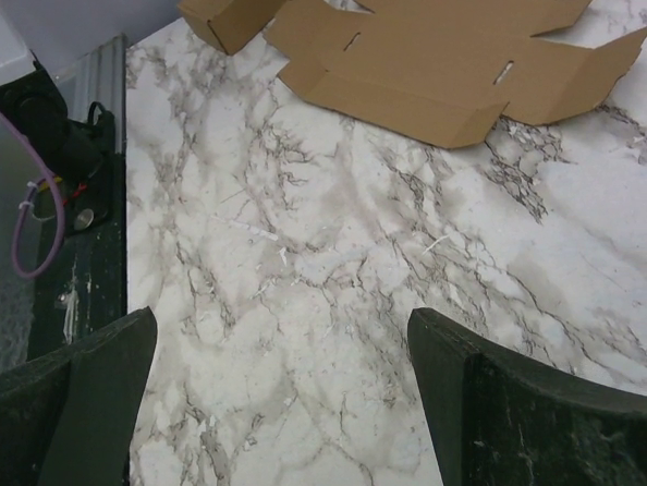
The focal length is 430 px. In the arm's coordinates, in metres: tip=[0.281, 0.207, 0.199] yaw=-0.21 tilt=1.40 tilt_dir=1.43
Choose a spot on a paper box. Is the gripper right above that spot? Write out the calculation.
Paper box: at (427, 70)
Spot straight below the gripper: (382, 408)
Gap right in the picture ~ 0.080 m
Gap up in the picture ~ 0.314 m
Picture right, in the arm's axes = (cos(yaw), sin(yaw)) = (cos(-0.21), sin(-0.21)) = (0.978, -0.208)
Picture up, in the arm's axes = (-sin(yaw), cos(yaw)) = (0.208, 0.978)
Move = gap right * picture right + gap up * picture up = 0.080 * (0.978, -0.208) + 0.314 * (0.208, 0.978) = (0.144, 0.290) m
New position = tip + move = (0.281, 0.207) + (0.144, 0.290) = (0.425, 0.497) m
Length of the move = sqrt(0.144**2 + 0.290**2) = 0.324 m
Lined up (within 0.02 m)? 0.324 >= 0.02, so no
